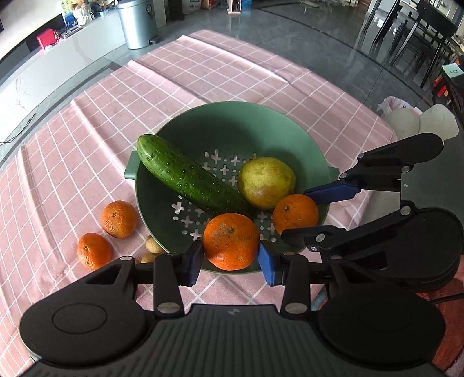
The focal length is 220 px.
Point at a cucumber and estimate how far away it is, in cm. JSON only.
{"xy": [163, 160], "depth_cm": 18.8}
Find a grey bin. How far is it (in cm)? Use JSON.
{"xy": [139, 32], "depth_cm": 104.2}
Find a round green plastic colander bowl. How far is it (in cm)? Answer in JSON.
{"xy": [219, 135], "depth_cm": 27.6}
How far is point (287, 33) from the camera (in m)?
1.335
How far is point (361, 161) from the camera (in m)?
0.166
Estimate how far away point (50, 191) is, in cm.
26.6
